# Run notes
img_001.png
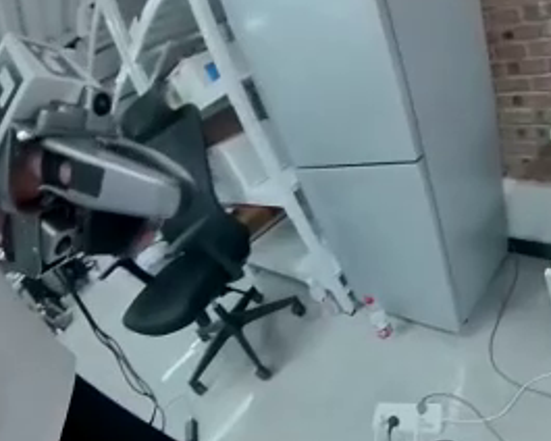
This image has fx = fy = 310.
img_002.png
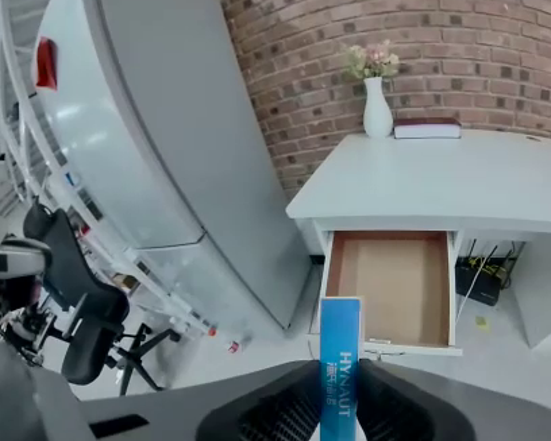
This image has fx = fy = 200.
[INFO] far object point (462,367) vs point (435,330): Point (462,367).
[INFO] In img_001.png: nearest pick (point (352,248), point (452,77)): Point (452,77).
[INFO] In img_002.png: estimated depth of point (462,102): 0.567 m.
